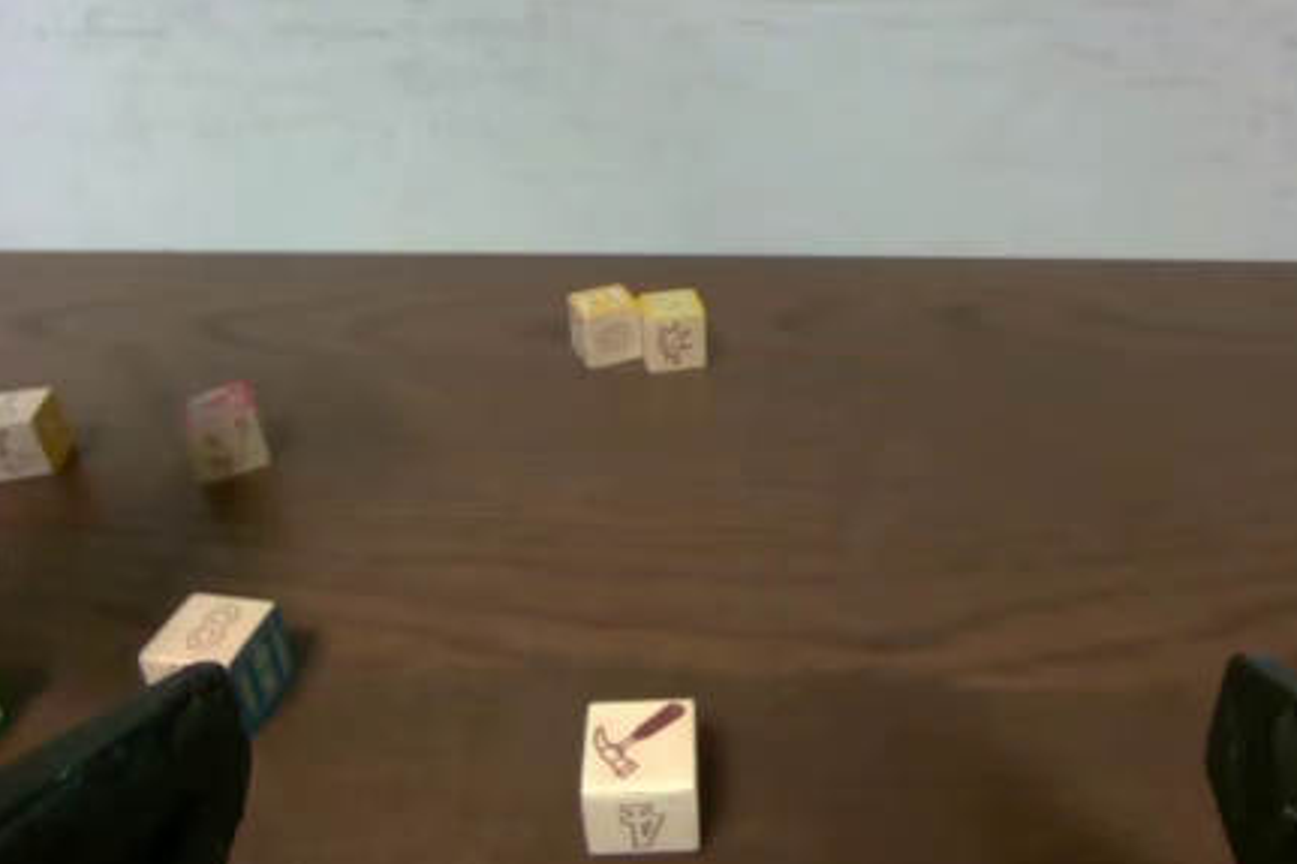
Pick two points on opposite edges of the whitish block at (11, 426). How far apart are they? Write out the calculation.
Actual size ≈ 3.8 cm
Edge pixels: (6, 392), (19, 478)
Size in the image = √((19 - 6)² + (478 - 392)²) = 87 px
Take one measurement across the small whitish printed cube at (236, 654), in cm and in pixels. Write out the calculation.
Actual size ≈ 4.0 cm
Edge pixels: (169, 623), (289, 679)
Size in the image = √((289 - 169)² + (679 - 623)²) = 132 px
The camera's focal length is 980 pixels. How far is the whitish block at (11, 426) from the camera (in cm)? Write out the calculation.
Depth = focal length · actual size / size in the image = 980 · 3.8 / 87 = 42.8 cm
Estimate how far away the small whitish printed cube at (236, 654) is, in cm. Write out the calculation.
Depth = focal length · actual size / size in the image = 980 · 4.0 / 132 = 29.7 cm
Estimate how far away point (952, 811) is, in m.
0.273
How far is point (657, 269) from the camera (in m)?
0.592
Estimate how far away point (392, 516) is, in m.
0.393
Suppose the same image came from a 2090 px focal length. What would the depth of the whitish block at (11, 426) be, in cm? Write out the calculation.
Depth = focal length · actual size / size in the image = 2090 · 3.8 / 87 = 91.3 cm
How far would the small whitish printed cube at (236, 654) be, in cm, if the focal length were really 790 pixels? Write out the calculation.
Depth = focal length · actual size / size in the image = 790 · 4.0 / 132 = 23.9 cm
